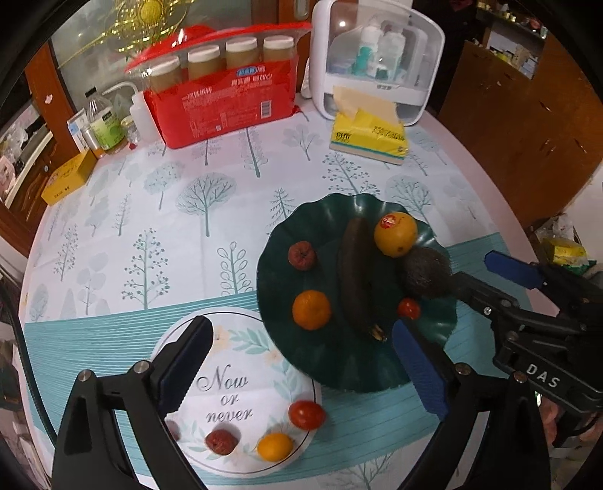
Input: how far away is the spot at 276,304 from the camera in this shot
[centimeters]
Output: 23.5 cm
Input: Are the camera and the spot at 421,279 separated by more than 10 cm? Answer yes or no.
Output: Yes
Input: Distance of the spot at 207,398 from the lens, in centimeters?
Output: 20.0 cm
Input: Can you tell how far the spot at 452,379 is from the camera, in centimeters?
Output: 6.1 cm
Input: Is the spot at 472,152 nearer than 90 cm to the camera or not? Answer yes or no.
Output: No
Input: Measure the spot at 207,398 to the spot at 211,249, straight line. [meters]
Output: 0.182 m
